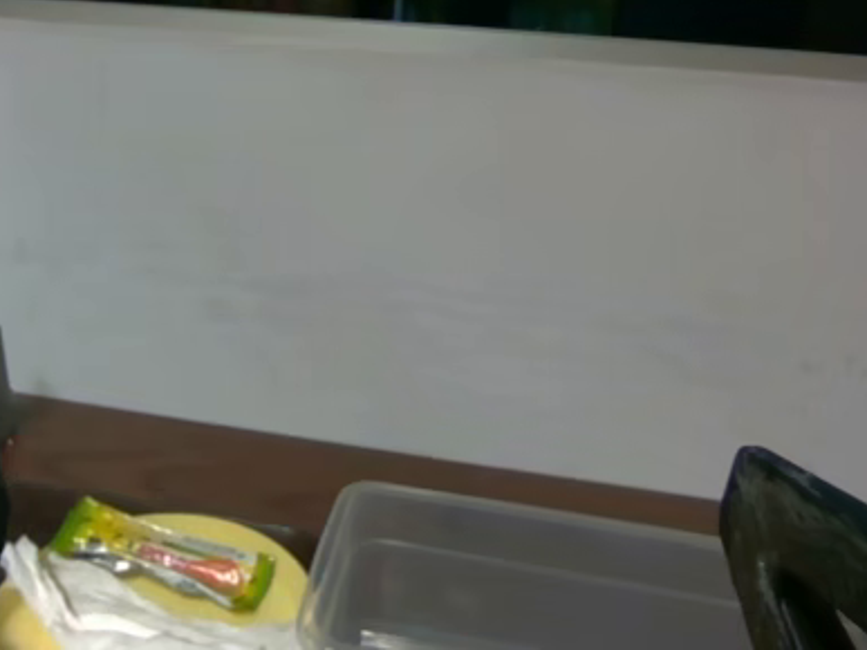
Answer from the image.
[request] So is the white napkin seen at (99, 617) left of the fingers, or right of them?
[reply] left
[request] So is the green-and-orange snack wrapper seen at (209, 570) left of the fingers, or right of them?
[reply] left
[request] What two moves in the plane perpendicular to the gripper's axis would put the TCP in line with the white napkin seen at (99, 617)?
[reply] left 0.144 metres, then down 0.288 metres
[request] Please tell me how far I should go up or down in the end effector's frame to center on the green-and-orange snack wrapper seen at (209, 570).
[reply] down 0.308 metres
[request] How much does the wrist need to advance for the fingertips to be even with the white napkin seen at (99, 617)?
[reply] approx. 0.208 metres
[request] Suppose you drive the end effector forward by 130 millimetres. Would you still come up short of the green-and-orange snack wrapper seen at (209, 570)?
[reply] yes
